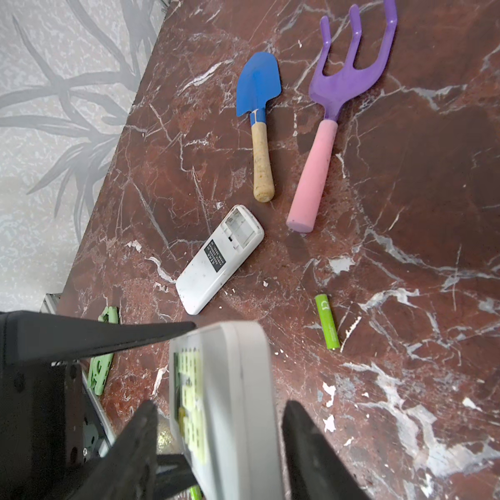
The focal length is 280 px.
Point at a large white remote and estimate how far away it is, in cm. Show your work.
Pixel: (236, 236)
Edges: (182, 303), (253, 216)
Span in the image = sqrt((253 - 182)**2 + (303 - 216)**2) = 112 px
Actual span ~ 13.3 cm
Depth = focal length * actual span / span in the image = 280 * 13.3 / 112 = 33.2 cm
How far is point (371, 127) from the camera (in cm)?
26.0
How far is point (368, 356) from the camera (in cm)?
22.3
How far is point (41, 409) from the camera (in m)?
0.147
